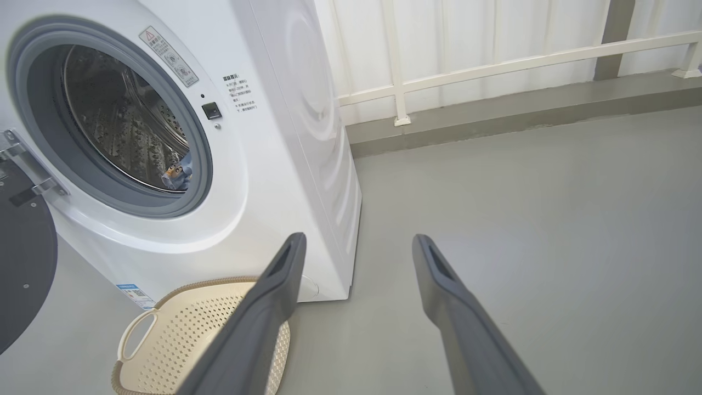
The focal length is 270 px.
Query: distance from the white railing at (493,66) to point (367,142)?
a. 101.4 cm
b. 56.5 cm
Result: b. 56.5 cm
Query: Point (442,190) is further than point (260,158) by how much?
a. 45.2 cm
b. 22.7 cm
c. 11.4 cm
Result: a. 45.2 cm
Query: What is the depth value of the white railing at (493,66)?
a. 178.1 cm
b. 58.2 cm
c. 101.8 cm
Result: c. 101.8 cm
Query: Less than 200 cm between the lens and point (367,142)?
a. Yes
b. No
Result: a. Yes
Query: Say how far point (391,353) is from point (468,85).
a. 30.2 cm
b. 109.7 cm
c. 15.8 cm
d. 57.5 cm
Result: b. 109.7 cm
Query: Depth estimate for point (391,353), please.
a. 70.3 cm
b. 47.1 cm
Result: b. 47.1 cm
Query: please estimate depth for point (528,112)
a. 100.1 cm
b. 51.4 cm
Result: a. 100.1 cm
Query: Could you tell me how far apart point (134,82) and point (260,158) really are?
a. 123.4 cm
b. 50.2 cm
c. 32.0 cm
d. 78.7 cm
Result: b. 50.2 cm
